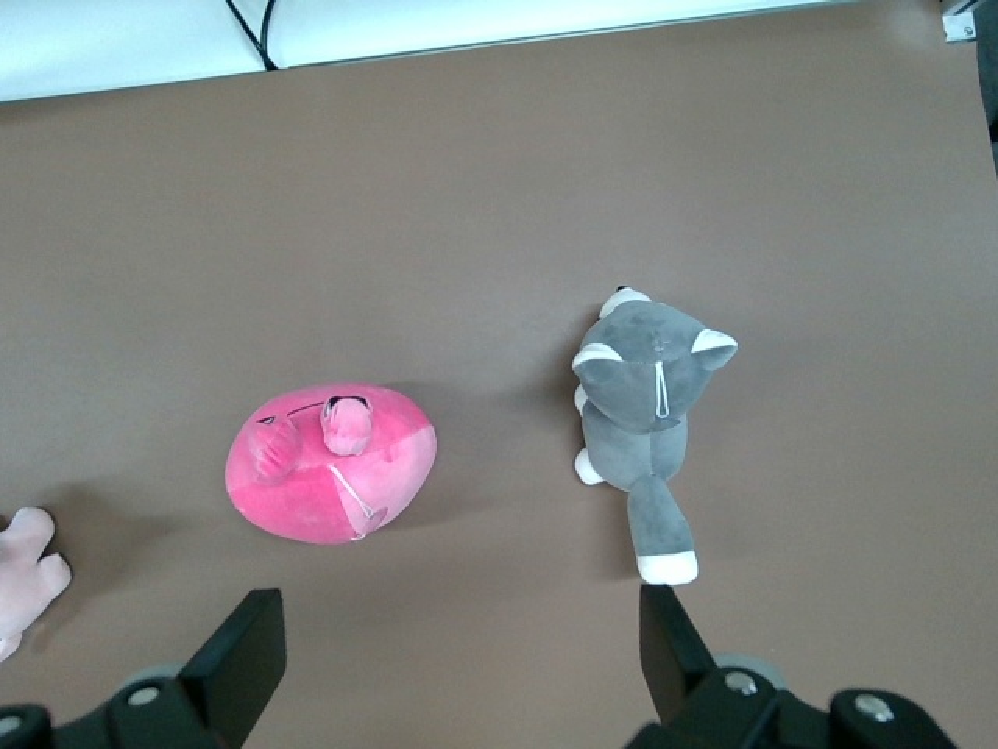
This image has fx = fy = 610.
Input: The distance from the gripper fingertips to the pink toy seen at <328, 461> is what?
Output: Close to 0.35m.
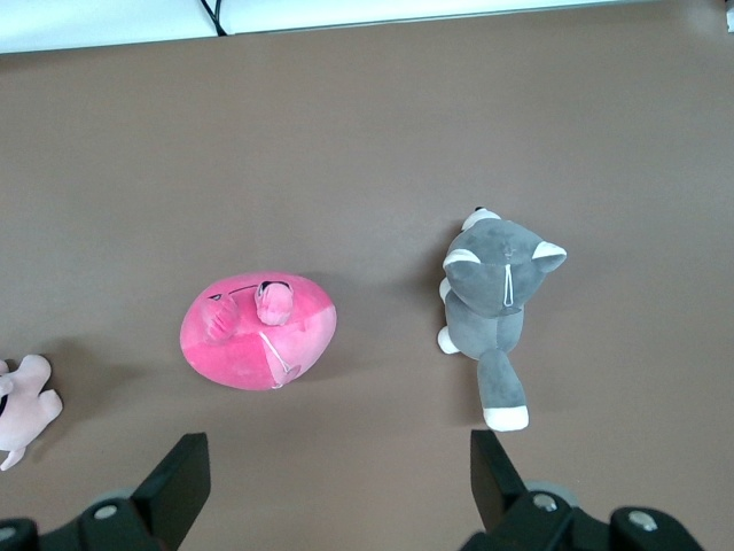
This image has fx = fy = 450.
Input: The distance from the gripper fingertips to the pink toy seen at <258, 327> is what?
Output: Close to 0.34m.
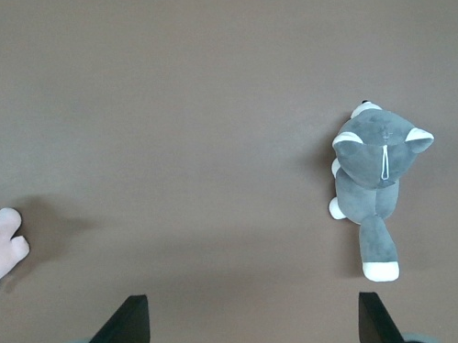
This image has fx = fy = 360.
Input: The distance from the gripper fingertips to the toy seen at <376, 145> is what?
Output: Close to 0.37m.
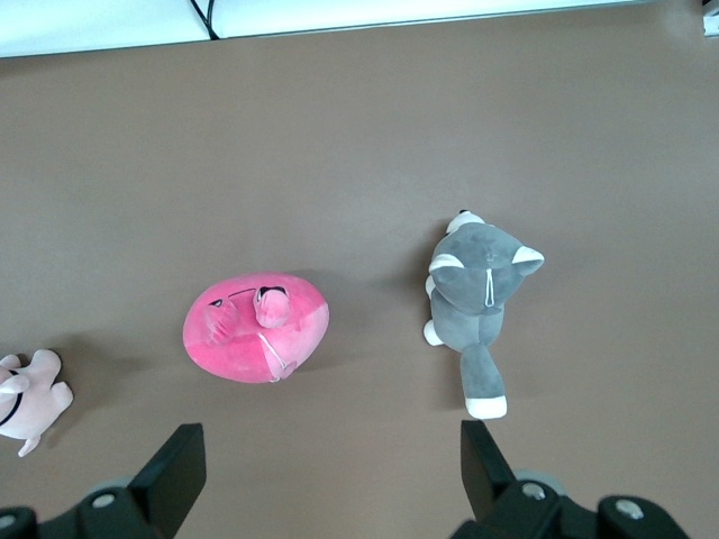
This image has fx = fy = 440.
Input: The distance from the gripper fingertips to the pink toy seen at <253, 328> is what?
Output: Close to 0.36m.
